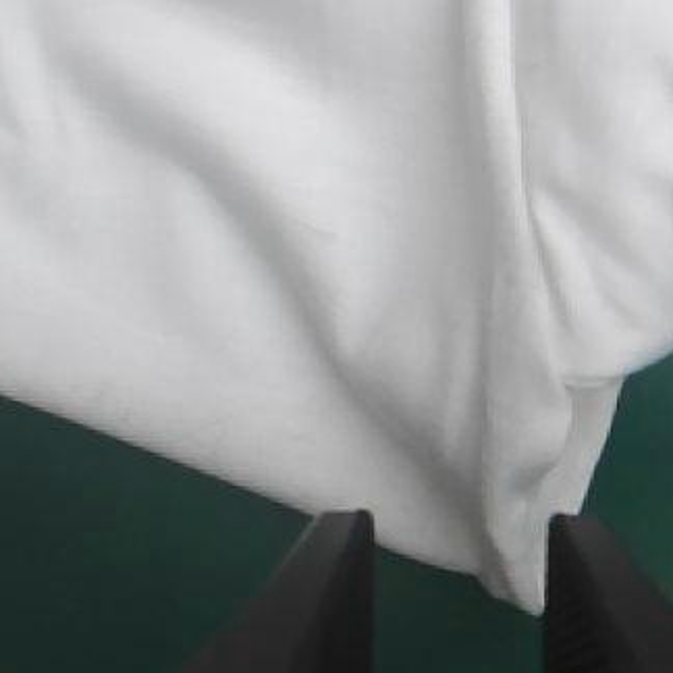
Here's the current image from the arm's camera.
[request] What horizontal-and-vertical displacement aligns the gripper with the T-shirt at (198,179)?
[reply] 4.8 centimetres to the left, then 3.0 centimetres up.
[request] Camera-to-T-shirt at (198,179) range?
[reply] About 19.1 centimetres.
